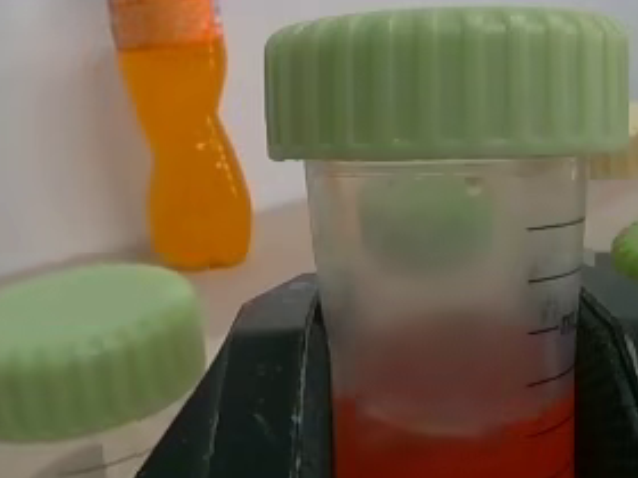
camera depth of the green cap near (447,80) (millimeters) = 70
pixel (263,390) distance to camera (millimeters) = 72
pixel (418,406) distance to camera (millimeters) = 80
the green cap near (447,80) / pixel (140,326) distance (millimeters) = 67
